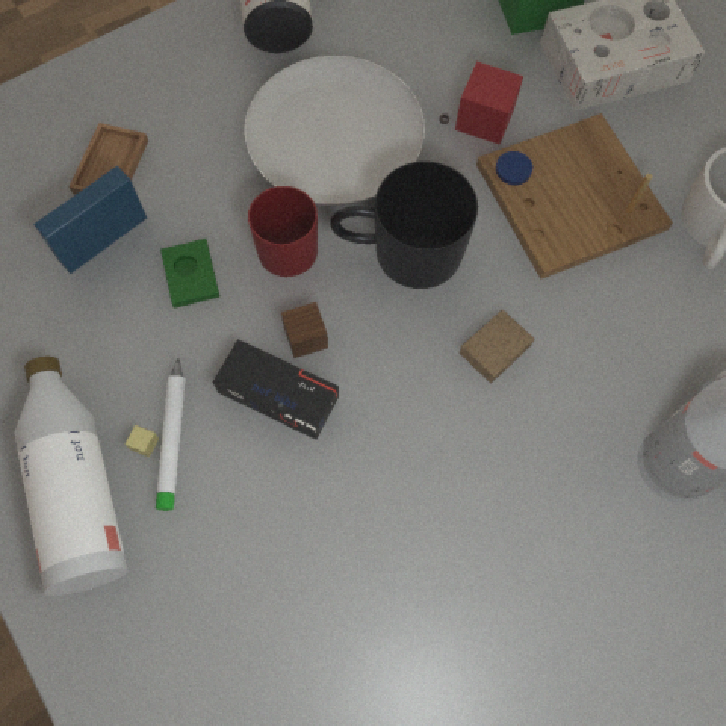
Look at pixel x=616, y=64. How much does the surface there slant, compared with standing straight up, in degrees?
89
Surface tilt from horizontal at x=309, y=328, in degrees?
1
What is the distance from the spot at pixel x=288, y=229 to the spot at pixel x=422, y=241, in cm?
13.5
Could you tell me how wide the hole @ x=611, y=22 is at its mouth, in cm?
4.9
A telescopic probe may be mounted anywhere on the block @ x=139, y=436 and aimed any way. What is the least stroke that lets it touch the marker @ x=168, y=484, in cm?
0.5
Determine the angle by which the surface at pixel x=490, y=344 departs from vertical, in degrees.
90
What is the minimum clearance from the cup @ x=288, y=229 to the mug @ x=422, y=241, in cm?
1.2
